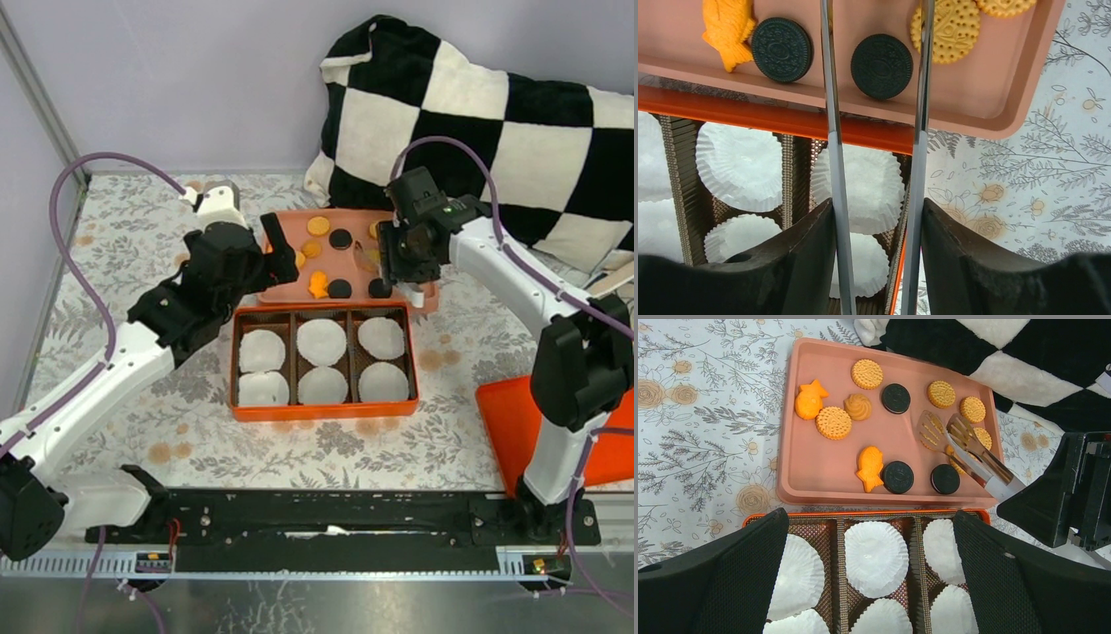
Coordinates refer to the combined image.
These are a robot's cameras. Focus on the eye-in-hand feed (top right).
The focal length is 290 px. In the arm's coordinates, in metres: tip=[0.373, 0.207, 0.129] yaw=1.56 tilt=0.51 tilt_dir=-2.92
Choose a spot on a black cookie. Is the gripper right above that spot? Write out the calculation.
Black cookie: at (881, 66)
Spot straight below the gripper: (896, 136)
Gap right in the image: about -0.010 m
Gap up in the image: about 0.061 m
Image right, in the arm's axes = (cos(yaw), sin(yaw)) = (cos(1.56), sin(1.56)) = (0.011, 1.000)
Image up, in the arm's axes = (-sin(yaw), cos(yaw)) = (-1.000, 0.011)
Move = gap right * image right + gap up * image up = -0.010 * (0.011, 1.000) + 0.061 * (-1.000, 0.011) = (-0.061, -0.009) m
Target = tip + move = (0.373, 0.207) + (-0.061, -0.009) = (0.312, 0.198) m
Distance to move = sqrt((-0.061)^2 + (-0.009)^2) = 0.062 m
Lined up (within 0.02 m)? 0.062 >= 0.02, so no
